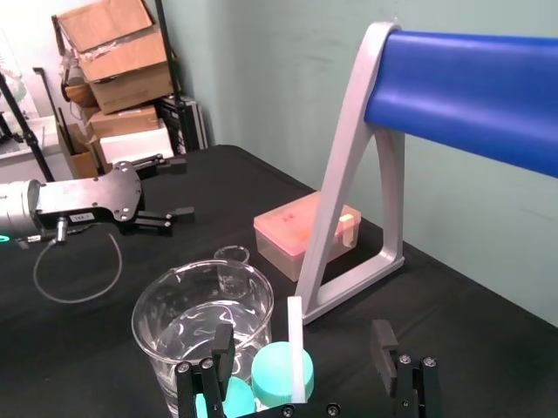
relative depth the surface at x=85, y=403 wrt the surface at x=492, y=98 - 93 millimetres
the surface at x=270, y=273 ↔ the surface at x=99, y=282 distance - 215 millimetres
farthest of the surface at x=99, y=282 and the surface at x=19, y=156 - the surface at x=19, y=156
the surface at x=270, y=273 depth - 427 millimetres
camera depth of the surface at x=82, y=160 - 1927 millimetres
